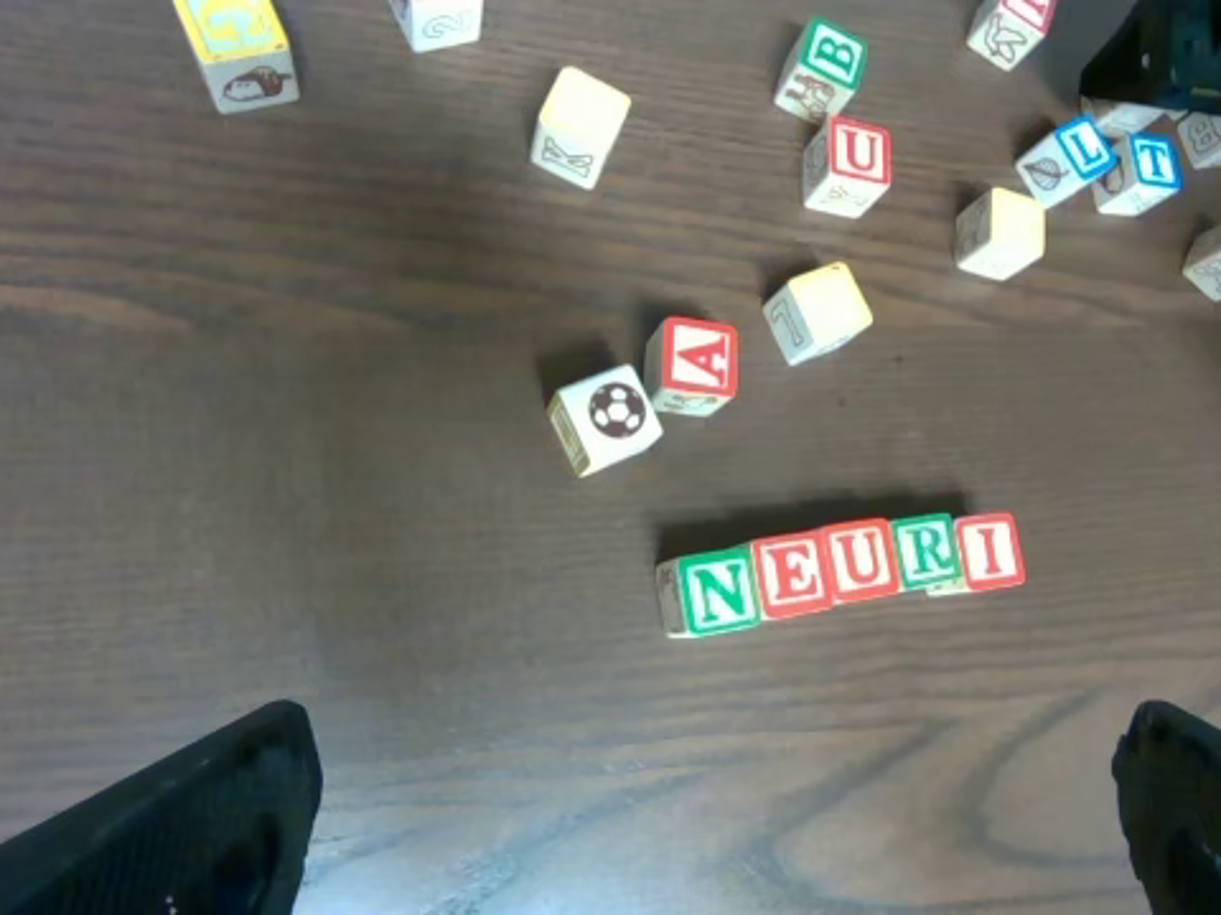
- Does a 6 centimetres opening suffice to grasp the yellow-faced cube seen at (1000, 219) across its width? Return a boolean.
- true
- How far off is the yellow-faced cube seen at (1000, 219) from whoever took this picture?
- 38.5 centimetres
